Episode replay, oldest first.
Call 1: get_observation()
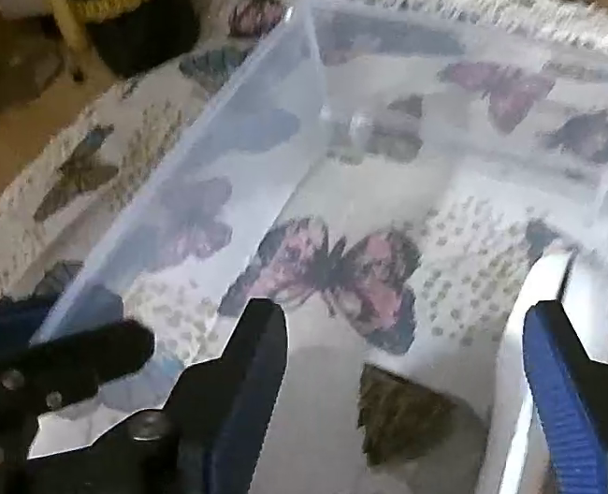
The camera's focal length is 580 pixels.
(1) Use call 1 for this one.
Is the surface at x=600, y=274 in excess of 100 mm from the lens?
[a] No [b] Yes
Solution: [b]
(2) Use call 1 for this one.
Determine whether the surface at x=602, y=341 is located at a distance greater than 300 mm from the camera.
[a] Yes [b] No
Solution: [b]
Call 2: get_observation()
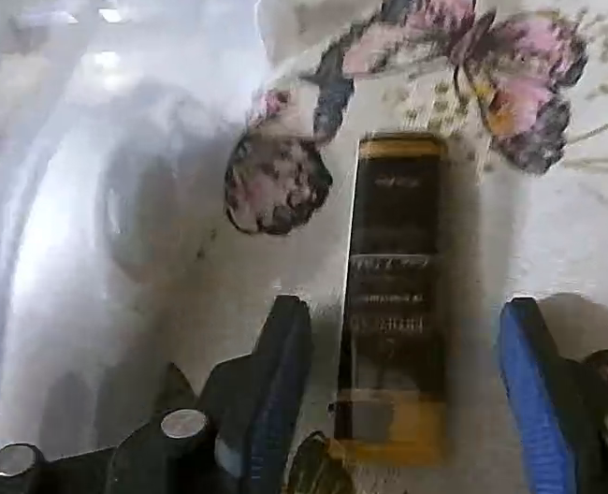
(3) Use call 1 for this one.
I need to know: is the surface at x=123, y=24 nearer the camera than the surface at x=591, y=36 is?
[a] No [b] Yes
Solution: [a]
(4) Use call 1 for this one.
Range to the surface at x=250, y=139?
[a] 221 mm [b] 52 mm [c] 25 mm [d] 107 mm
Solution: [a]
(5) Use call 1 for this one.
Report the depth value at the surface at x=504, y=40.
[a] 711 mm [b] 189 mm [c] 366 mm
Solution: [b]
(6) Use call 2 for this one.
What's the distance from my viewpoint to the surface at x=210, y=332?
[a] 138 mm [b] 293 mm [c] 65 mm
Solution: [a]
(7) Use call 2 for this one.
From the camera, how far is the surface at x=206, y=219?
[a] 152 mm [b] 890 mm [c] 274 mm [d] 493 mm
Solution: [a]
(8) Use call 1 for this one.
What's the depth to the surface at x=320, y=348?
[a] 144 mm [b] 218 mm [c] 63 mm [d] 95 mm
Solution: [b]
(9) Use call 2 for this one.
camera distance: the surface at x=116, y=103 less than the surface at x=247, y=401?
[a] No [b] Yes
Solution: [a]
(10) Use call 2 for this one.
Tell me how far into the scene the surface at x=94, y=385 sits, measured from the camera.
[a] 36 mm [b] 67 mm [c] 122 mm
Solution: [c]
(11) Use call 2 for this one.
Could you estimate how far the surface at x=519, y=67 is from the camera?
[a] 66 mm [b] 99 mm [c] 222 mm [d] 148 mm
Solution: [d]
